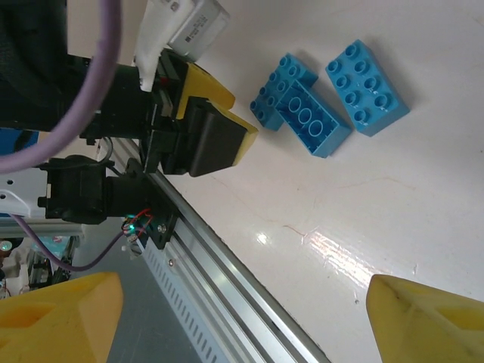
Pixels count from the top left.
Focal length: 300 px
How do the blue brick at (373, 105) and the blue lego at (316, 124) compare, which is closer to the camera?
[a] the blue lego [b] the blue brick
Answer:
[b] the blue brick
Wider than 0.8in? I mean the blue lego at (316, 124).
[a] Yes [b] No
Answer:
[a] Yes
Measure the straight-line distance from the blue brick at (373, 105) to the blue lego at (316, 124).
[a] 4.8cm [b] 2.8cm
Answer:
[a] 4.8cm
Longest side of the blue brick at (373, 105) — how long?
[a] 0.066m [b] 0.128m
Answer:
[a] 0.066m
